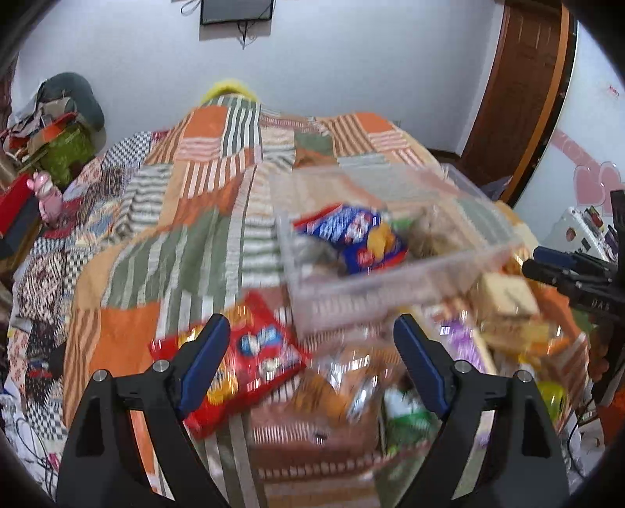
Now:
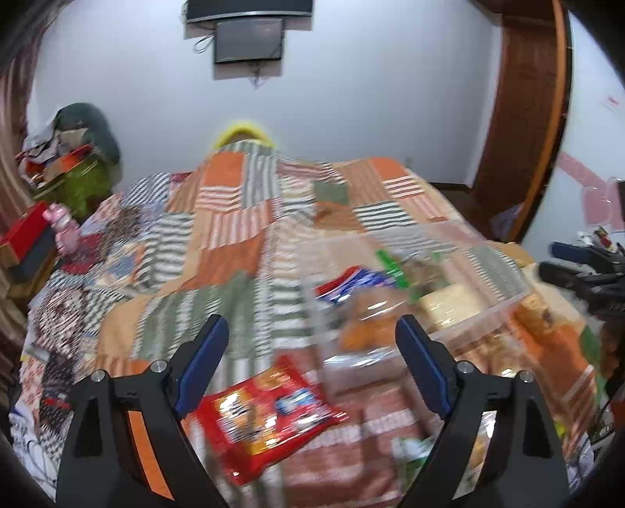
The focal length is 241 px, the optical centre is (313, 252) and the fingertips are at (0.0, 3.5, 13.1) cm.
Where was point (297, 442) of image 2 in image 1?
[263, 389]
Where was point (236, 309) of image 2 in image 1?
[205, 247]
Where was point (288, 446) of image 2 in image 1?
[254, 394]
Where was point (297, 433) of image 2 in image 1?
[264, 380]
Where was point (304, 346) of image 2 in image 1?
[274, 284]
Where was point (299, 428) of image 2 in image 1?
[266, 373]
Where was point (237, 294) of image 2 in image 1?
[208, 233]
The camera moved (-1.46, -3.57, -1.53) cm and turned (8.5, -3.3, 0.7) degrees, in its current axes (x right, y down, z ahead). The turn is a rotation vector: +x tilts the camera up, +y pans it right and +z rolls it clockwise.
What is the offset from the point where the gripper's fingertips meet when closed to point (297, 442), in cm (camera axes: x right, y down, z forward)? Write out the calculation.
Match in image 1: (263, 389)
Lens distortion: too large to triangulate
Depth by eye ≈ 15.7 cm
Right of the camera ≈ -1.4 cm
Down from the camera ≈ 16.1 cm
Offset = (right, down, depth) - fingertips = (-1.4, 16.1, 15.7) - (0.0, 3.5, 13.1) = (-1.4, 12.6, 2.6) cm
Is that point where the fingertips would close? no
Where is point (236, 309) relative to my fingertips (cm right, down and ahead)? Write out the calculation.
Match in image 1: (205, 247)
Lens distortion: too large to triangulate
Depth by eye ≈ 28.3 cm
Right of the camera ≈ -9.6 cm
Down from the camera ≈ 7.0 cm
Offset = (right, down, depth) - fingertips = (-9.6, 7.0, 28.3) - (0.0, 3.5, 13.1) = (-9.6, 3.5, 15.2) cm
Is that point where the fingertips would close? no
